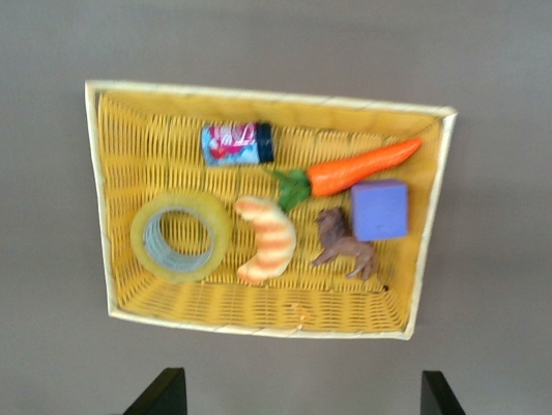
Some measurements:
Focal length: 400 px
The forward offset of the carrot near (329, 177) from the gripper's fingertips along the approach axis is 319 millimetres.
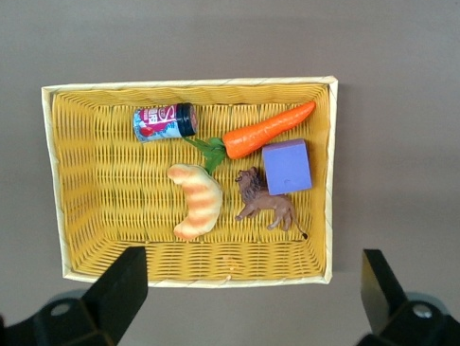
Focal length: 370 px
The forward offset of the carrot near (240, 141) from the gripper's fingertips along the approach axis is 342 millimetres.
